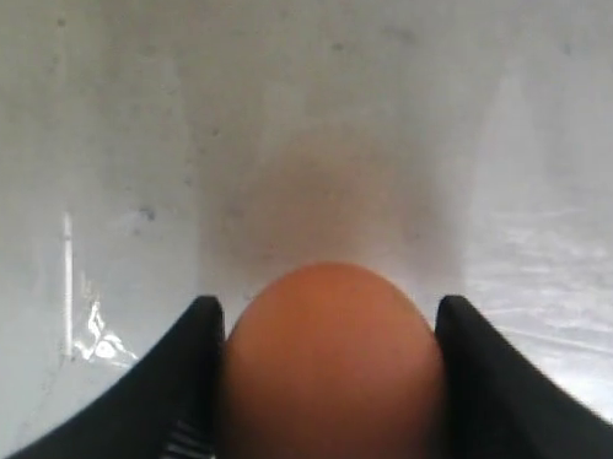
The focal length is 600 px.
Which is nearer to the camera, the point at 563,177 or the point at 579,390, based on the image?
the point at 563,177

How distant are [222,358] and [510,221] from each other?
5.8 cm

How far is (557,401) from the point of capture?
0.272 ft

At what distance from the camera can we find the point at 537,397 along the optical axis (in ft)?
0.28

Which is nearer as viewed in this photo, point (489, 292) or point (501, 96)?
point (501, 96)

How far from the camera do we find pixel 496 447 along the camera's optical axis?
0.09m

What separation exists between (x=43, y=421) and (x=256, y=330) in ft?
0.30

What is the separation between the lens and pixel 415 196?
0.11 m

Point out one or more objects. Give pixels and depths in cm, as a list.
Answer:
- single egg (333, 376): 9.2 cm

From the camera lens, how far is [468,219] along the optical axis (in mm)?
114

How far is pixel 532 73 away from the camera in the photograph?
9.3 centimetres

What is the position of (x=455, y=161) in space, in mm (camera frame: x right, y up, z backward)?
(26, 12, -106)

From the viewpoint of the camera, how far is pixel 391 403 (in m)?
0.09

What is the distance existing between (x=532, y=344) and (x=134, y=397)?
8.9cm

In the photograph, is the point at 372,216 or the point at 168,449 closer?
the point at 168,449

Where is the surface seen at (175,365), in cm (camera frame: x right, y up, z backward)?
(-1.9, -2.0, -9.4)

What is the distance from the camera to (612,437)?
0.07m
